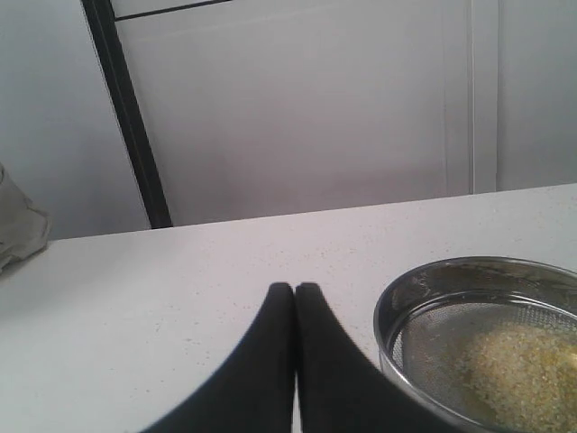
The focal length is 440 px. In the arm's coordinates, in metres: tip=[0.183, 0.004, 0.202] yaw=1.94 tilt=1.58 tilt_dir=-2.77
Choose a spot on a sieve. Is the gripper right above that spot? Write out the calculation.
Sieve: pixel (445, 301)
Where the gripper would land: below the picture
Offset right in the picture ≈ 0.135 m
Offset up in the picture ≈ 0.278 m
Picture right, in the arm's axes = (cos(yaw), sin(yaw)) = (cos(1.94), sin(1.94)) = (-0.361, 0.933)
Picture up, in the arm's axes = (-sin(yaw), cos(yaw)) = (-0.933, -0.361)
Move = offset right × picture right + offset up × picture up = 0.135 × (-0.361, 0.933) + 0.278 × (-0.933, -0.361) = (-0.308, 0.026) m
Target = tip + move = (0.183, 0.004) + (-0.308, 0.026) = (-0.125, 0.030) m
Length of the move = √((-0.308)² + 0.026²) = 0.309 m
Lined up (within 0.02 m)? 0.309 ≥ 0.02, so no
